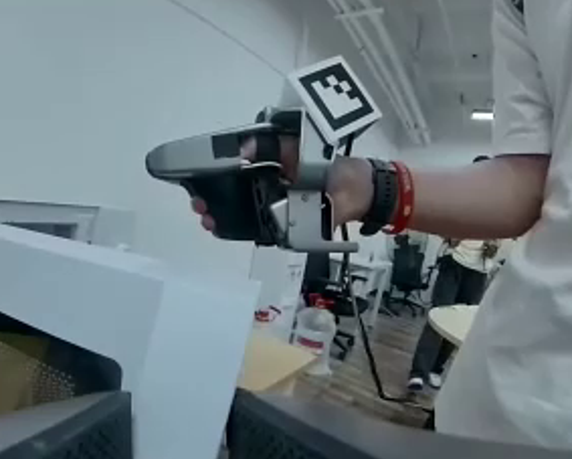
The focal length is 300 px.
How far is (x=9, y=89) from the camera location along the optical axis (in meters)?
0.819

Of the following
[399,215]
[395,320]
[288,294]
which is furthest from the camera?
[395,320]

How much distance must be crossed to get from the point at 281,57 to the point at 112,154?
1.746 meters

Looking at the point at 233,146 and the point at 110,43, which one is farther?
the point at 110,43

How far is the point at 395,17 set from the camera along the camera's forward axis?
3640 mm

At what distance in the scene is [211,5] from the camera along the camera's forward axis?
5.551 feet

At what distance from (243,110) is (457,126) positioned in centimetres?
480.0

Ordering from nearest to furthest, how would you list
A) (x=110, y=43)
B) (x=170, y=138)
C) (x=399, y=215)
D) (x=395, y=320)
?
(x=399, y=215)
(x=110, y=43)
(x=170, y=138)
(x=395, y=320)

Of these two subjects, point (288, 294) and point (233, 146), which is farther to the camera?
point (288, 294)

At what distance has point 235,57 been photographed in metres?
1.938

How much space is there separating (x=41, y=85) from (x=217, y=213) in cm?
127.1

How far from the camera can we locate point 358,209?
0.972ft

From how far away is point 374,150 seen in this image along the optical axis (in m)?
4.753

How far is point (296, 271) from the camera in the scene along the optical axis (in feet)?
7.804

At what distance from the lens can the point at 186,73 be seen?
1606 millimetres

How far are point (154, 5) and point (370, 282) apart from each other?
2979mm

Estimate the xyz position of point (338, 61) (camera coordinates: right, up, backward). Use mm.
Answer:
(54, 149, -269)

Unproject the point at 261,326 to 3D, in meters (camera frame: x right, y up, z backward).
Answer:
(-0.124, -0.564, -1.752)

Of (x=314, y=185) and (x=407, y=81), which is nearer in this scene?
(x=314, y=185)

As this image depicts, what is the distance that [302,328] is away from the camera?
2.311 meters

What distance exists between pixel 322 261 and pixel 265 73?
1.763 meters

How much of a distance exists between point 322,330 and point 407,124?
12.541ft

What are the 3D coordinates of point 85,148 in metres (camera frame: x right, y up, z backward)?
(-0.875, 0.385, -1.153)
